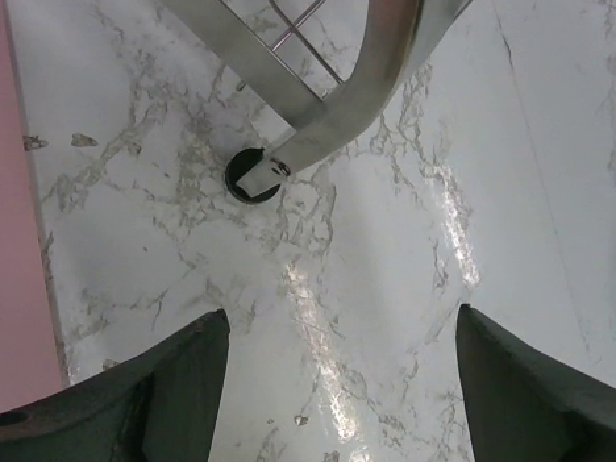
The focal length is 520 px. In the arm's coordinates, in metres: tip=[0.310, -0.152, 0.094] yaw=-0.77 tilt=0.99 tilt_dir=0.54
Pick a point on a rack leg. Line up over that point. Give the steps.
Rack leg: pixel (352, 86)
Going straight down, the gripper lands at: (270, 311)
Offset right in the image ~ -0.016 m (measured parallel to the ground, though from here the point appears right of the landing spot)
Offset up in the image ~ 0.050 m
Image right, in the arm's axes = (cos(yaw), sin(yaw)) = (cos(-0.77), sin(-0.77)) = (0.718, -0.696)
Image up, in the arm's axes = (-sin(yaw), cos(yaw)) = (0.696, 0.718)
Move = offset right * image right + offset up * image up = -0.016 * (0.718, -0.696) + 0.050 * (0.696, 0.718) = (0.023, 0.047) m
New position = tip + move = (0.310, -0.152) + (0.023, 0.047) = (0.333, -0.105) m
Length of the move = sqrt(0.023**2 + 0.047**2) = 0.052 m
Lined up already (within 0.02 m)? 0.052 >= 0.02, so no
